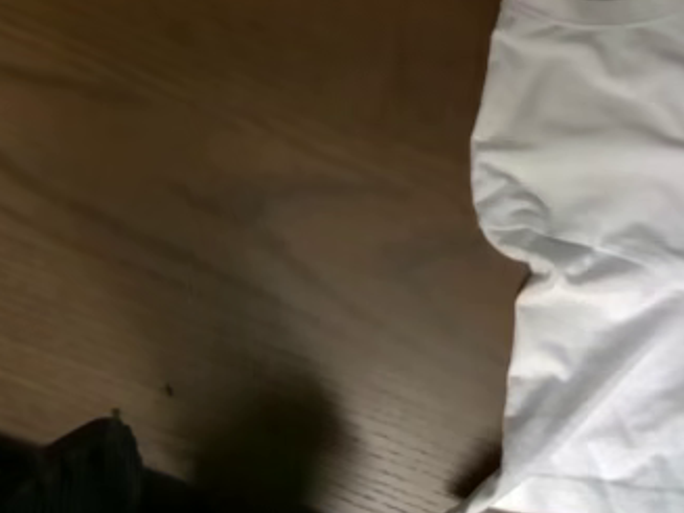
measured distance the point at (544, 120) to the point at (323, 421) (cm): 20.2
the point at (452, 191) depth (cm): 35.9
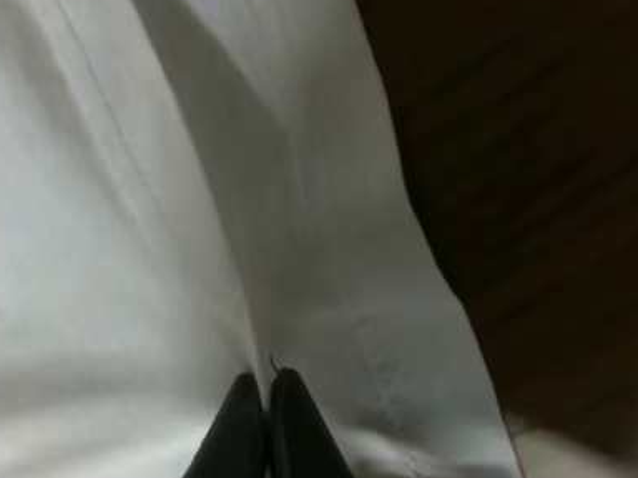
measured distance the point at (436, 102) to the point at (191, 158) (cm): 4.5
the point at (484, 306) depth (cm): 9.2
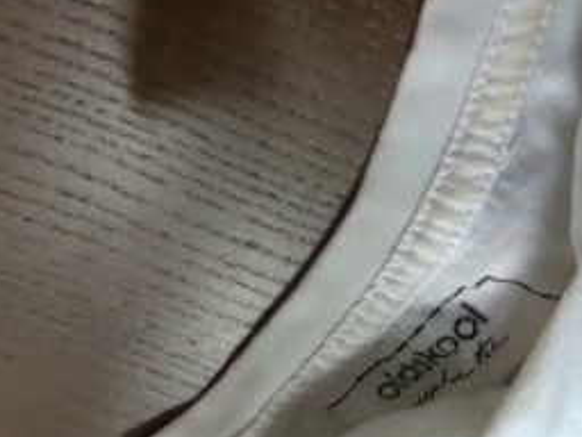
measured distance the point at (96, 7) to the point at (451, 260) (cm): 8.2
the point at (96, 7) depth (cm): 13.0
